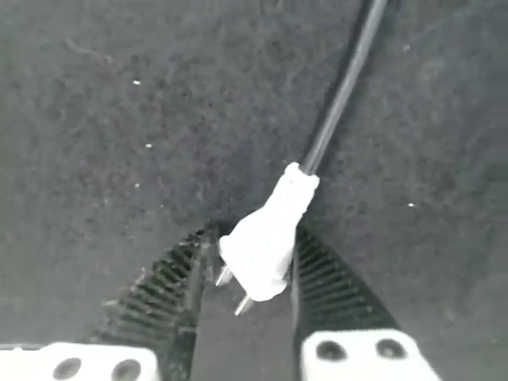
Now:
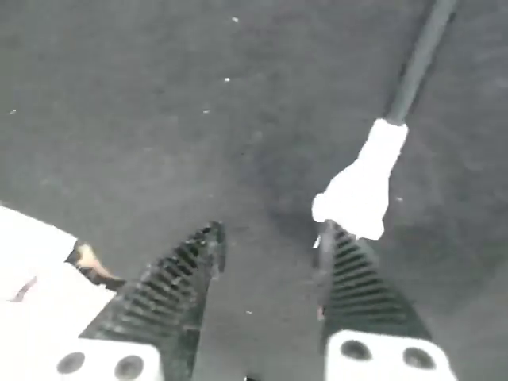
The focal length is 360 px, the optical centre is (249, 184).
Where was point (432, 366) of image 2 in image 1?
on the gripper
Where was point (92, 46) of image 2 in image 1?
[31, 136]
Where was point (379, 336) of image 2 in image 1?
on the gripper
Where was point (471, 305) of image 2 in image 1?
out of view
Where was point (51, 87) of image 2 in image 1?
out of view
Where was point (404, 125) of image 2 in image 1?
moved
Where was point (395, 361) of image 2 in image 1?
on the gripper
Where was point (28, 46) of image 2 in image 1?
out of view
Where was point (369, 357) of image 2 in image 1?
on the gripper
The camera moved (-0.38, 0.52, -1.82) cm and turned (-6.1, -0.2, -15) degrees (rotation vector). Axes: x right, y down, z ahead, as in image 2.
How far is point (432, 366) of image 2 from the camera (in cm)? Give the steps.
Same point in image 1: it moves with the camera, so can't triangulate
Depth ~ 7.3 cm
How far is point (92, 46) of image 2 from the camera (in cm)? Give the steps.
Same point in image 1: (31, 136)
Lens distortion: small
Without the rotation = (31, 136) rotated by (6.1, 0.2, 15) degrees = (52, 40)
Disparity in x = 52 - 92 = -40 px
Pixels from centre = 52 - 249 = -197 px
Depth = (focal length * move right - pixels from centre * move ahead) / disparity = (360 * (-0.38) - (-197) * (-1.82)) / (-40) = (-136.8 - 358.54) / (-40) = -495.34 / (-40) = 12.4 cm
